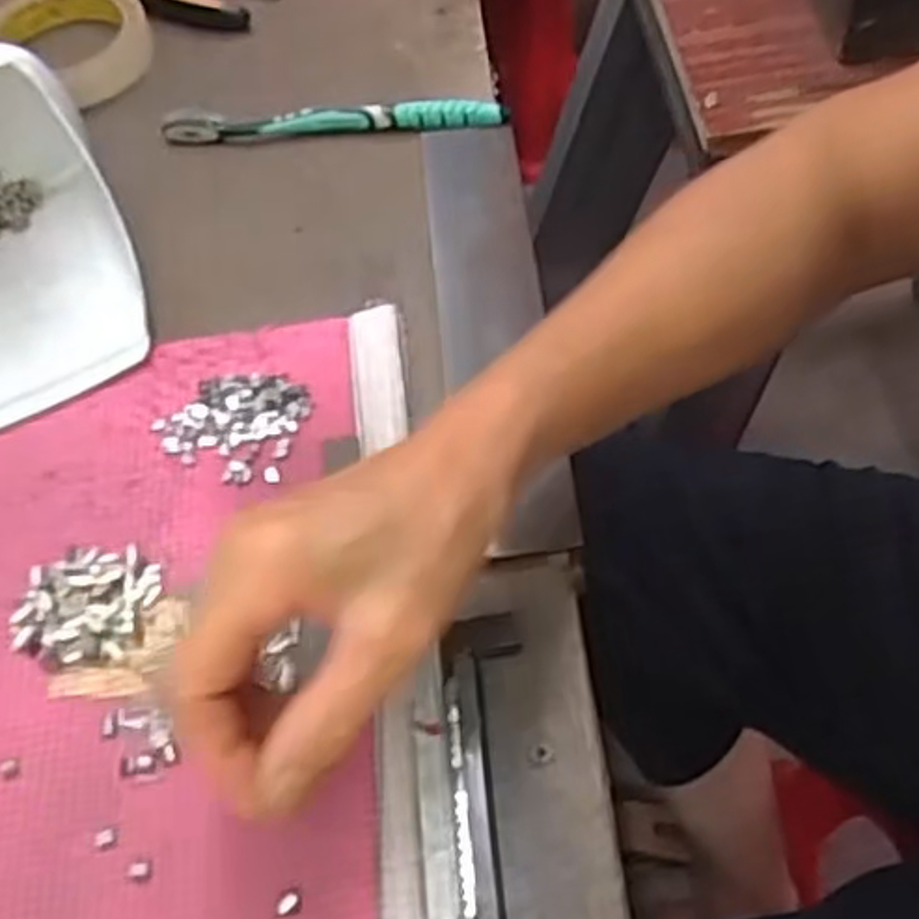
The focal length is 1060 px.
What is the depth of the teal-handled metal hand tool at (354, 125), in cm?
57.5
